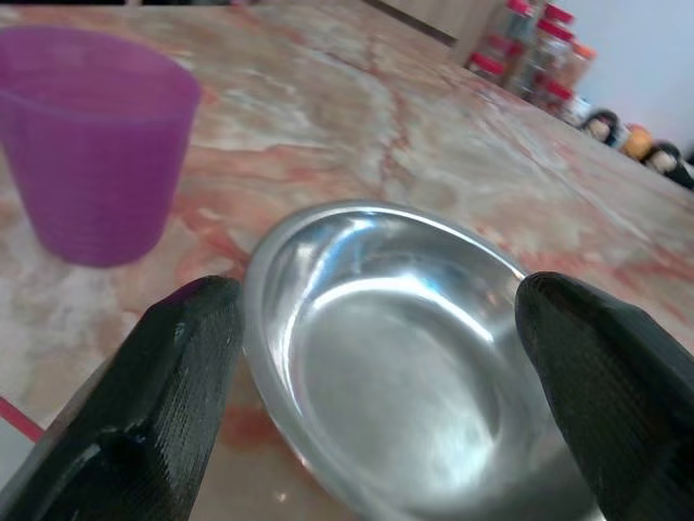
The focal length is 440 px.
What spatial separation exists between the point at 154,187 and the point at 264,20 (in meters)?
0.487

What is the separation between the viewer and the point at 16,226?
0.198 m

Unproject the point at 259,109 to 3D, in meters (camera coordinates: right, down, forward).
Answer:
(-0.078, -0.127, 0.372)

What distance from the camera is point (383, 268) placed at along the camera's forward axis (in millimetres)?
232

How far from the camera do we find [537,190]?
1.587 ft

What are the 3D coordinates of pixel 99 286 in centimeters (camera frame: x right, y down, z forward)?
(-11.0, 1.1, 19.1)

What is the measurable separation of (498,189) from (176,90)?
337mm

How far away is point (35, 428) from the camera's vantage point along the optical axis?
14.4cm

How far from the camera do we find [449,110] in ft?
1.906

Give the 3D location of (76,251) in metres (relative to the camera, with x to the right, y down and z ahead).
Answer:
(-0.117, -0.004, 0.186)

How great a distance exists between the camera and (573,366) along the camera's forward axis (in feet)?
0.262

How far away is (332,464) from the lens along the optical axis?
0.429 ft

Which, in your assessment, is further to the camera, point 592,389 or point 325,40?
point 325,40

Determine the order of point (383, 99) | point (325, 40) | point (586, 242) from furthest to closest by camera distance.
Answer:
point (325, 40)
point (383, 99)
point (586, 242)

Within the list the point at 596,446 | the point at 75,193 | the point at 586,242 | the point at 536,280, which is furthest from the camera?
the point at 586,242

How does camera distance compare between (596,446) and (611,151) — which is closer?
(596,446)

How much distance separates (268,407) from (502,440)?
12.2 centimetres

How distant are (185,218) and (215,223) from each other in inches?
0.61

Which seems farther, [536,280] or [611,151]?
[611,151]

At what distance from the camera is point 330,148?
1.201 feet

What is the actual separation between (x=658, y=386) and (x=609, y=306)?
0.72 inches

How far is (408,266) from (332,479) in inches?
5.10

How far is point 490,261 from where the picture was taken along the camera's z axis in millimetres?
237
